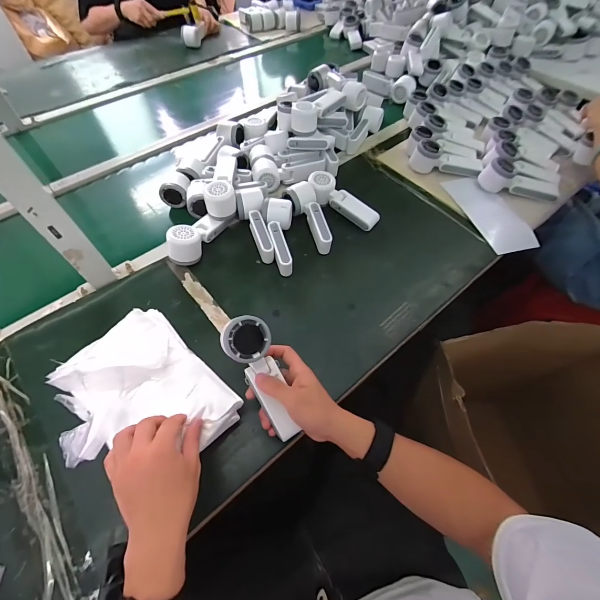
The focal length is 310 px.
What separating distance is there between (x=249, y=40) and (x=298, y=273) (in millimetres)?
1183

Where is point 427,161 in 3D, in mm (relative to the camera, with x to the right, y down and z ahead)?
(294, -318, 719)

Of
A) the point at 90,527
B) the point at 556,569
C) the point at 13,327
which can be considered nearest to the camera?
the point at 556,569

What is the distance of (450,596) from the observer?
43.4cm

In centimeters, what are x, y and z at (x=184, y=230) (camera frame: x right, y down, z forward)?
(-20.4, -12.3, 55.4)

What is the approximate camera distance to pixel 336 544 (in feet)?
1.843

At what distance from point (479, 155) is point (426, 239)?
1.020ft

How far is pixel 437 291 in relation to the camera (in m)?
0.575

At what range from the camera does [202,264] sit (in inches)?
24.05

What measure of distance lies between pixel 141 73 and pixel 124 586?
4.474 ft

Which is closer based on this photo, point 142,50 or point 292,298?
point 292,298

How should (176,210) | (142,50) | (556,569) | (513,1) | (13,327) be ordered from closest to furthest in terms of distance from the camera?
(556,569), (13,327), (176,210), (513,1), (142,50)

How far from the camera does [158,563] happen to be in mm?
285

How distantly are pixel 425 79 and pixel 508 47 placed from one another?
270 millimetres

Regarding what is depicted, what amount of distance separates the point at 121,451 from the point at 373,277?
452 mm

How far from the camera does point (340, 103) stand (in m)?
0.746

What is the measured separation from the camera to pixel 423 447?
0.389 metres

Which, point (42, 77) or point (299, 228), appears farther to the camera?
point (42, 77)

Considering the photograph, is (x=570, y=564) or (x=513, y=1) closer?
(x=570, y=564)

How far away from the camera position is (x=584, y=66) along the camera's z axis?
89.6 cm

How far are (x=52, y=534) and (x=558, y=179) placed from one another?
1082 millimetres

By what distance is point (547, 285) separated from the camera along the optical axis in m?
0.838

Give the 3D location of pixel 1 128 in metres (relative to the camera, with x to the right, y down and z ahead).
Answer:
(-0.802, -0.461, 0.840)
